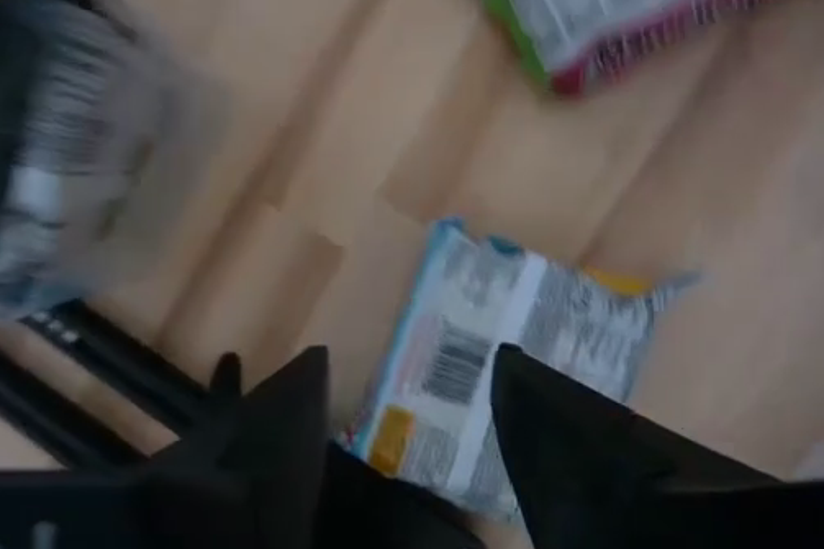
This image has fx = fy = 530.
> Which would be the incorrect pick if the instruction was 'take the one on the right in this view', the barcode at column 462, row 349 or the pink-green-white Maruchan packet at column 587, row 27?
The barcode.
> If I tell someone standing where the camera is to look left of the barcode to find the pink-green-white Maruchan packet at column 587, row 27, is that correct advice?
No.
